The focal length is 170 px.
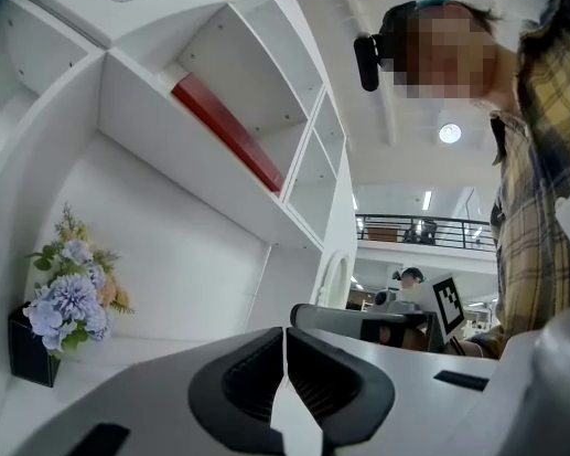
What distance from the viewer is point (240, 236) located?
0.597 metres

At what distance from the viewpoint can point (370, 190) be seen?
475.1cm

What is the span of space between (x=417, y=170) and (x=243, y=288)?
526.2 centimetres

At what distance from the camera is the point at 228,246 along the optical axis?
551 millimetres

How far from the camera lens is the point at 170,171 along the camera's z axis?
0.353m

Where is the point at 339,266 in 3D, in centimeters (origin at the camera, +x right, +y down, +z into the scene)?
(53.6, 37.5, 156.9)

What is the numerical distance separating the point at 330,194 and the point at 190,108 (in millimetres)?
576

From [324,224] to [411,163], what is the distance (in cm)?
476.8

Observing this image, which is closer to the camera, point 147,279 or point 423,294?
point 423,294

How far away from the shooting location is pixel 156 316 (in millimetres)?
331

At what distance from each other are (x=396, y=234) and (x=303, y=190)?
408.0 centimetres

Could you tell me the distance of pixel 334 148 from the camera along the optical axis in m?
0.802

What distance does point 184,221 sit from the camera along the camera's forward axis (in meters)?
0.427

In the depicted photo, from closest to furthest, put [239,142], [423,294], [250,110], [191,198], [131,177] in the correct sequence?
[423,294] < [239,142] < [131,177] < [191,198] < [250,110]

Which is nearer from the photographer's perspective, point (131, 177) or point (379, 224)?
point (131, 177)

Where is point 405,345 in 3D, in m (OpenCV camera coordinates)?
(0.121, 0.112, 0.120)

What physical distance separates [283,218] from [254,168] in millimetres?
164

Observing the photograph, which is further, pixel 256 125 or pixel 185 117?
pixel 256 125

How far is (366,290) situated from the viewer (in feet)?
15.721

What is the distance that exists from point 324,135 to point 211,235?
0.762m

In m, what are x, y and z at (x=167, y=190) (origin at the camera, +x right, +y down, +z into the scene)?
(-0.310, -0.106, 0.385)

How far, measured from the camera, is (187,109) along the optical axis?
0.196 metres

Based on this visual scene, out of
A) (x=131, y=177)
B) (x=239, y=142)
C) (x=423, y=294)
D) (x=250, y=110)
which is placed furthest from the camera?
(x=250, y=110)
